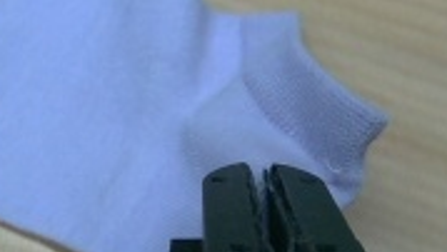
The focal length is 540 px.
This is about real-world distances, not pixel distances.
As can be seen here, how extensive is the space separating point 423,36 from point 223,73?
2.47 inches

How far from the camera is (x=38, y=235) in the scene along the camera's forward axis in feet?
0.438

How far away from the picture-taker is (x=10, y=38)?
16.4 centimetres

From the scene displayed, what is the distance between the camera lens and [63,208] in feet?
0.421

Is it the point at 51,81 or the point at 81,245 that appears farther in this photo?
the point at 51,81

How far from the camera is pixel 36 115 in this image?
0.150 m

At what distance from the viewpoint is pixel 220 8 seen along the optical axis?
17.2 centimetres

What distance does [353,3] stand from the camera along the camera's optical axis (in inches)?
6.73

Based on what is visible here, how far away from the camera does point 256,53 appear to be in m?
0.146

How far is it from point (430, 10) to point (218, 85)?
7.4cm

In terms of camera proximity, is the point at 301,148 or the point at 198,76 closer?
the point at 301,148

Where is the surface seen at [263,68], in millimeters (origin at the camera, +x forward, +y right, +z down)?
(137, 10, -14)

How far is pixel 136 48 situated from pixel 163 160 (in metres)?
0.041

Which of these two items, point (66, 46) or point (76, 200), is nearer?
point (76, 200)

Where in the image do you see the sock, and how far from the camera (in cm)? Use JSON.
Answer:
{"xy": [33, 100], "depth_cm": 15.2}

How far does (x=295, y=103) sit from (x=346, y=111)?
0.018 m

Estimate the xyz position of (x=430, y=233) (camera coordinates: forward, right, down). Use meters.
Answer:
(0.131, 0.050, 0.026)

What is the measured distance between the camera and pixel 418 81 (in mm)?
155
